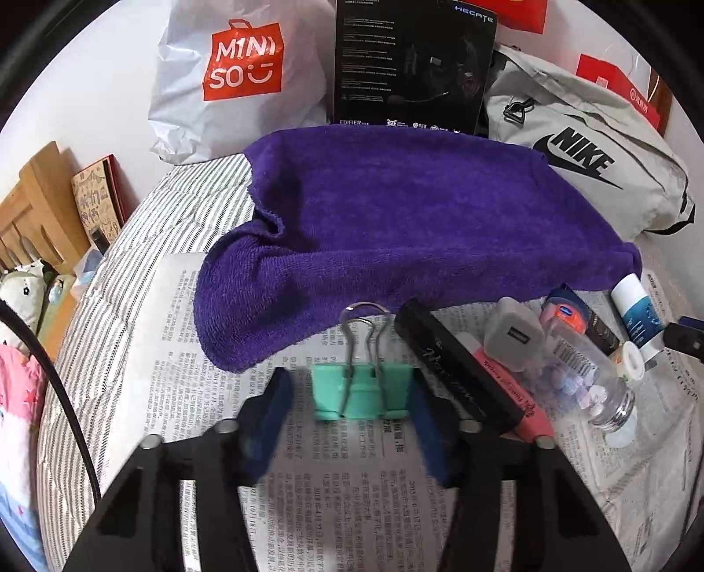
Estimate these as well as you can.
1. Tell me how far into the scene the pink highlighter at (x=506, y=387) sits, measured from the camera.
11 centimetres, roughly.
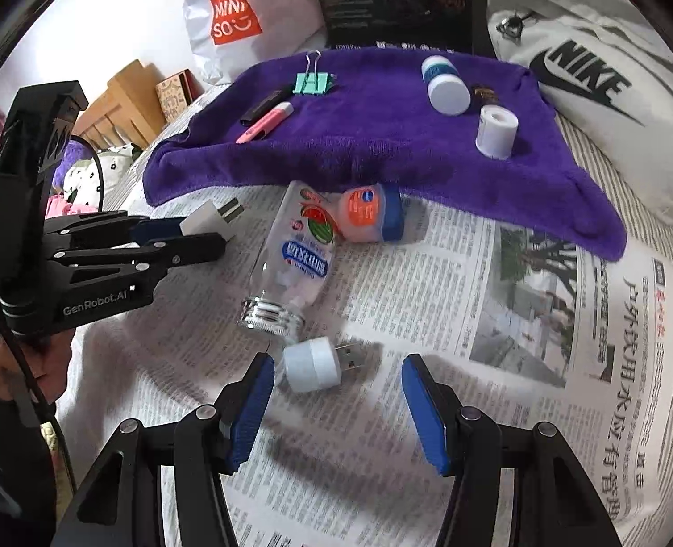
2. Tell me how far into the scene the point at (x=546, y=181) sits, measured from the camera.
11 centimetres, roughly.
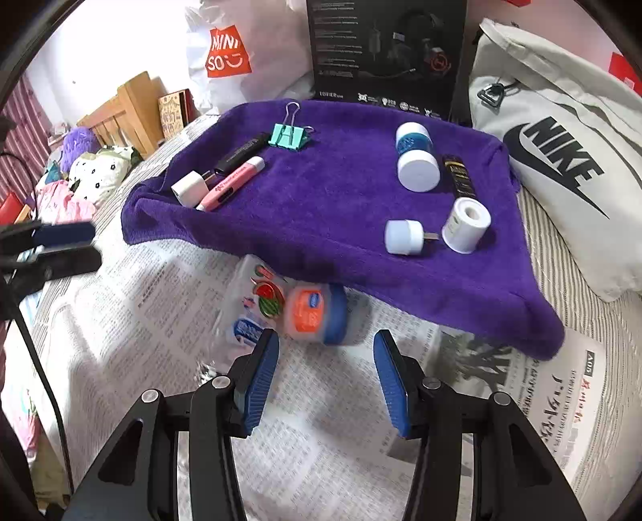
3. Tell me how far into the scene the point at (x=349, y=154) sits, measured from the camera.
23 centimetres, roughly.
